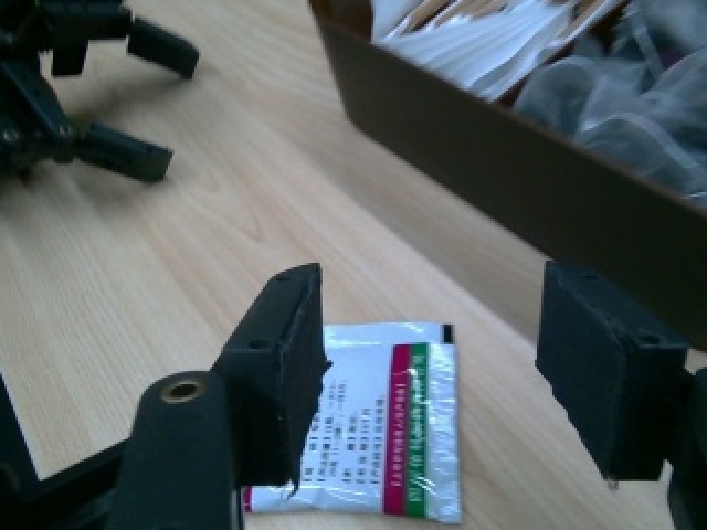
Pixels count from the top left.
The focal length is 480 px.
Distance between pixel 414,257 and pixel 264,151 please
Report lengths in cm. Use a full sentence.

A string stretched from pixel 414,257 to pixel 264,151 would measure 11.5 centimetres.

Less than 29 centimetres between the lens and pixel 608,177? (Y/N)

Y

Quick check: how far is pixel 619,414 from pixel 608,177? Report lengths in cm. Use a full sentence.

A string stretched from pixel 619,414 to pixel 608,177 would measure 8.4 centimetres.

